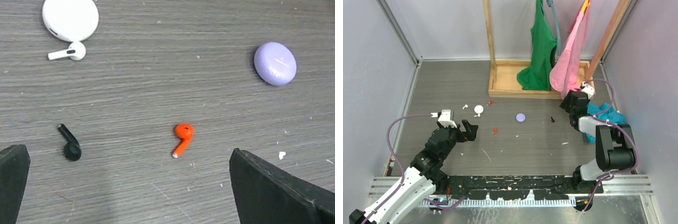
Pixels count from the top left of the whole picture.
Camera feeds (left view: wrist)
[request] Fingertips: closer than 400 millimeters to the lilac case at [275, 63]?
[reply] yes
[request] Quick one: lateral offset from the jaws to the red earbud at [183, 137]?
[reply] Close to 47 millimeters to the right.
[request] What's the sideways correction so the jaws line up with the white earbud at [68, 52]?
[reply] Roughly 54 millimeters to the left.
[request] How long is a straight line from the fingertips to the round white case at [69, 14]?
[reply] 187 millimeters in a straight line.
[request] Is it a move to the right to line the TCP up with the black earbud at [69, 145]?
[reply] no
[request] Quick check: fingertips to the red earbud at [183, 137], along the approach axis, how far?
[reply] Around 99 millimeters to go.
